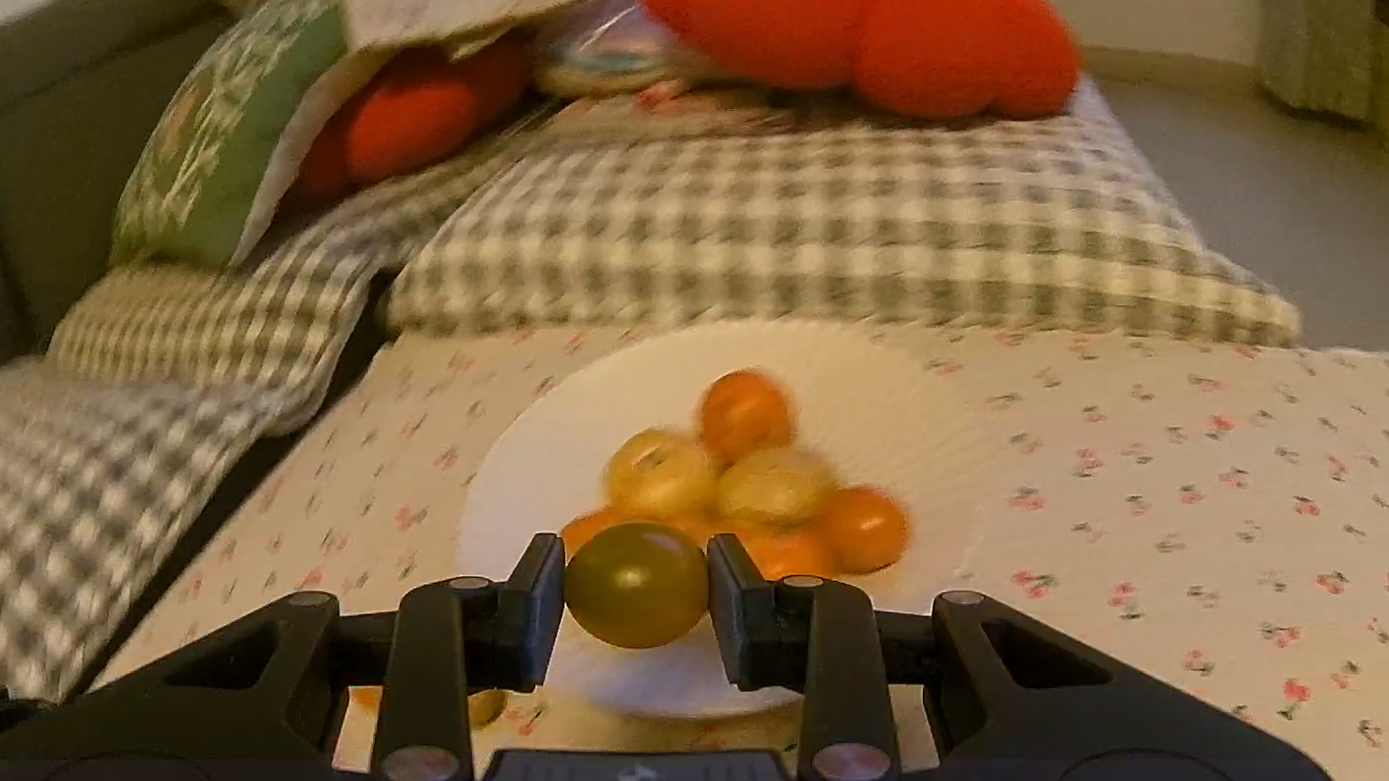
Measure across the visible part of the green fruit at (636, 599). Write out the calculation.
True size ≈ 2.4 cm
Opposite edges: (636, 523), (636, 649)
Size in the image = 649 − 523 = 126 px
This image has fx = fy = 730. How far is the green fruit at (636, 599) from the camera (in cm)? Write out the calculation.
Depth = focal length × true size / size in the image = 730 × 2.4 / 126 = 13.9 cm
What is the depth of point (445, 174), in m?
0.642
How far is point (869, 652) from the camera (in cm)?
7.7
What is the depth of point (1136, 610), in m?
0.229
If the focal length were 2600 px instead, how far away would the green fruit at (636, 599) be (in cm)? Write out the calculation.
Depth = focal length × true size / size in the image = 2600 × 2.4 / 126 = 49.5 cm
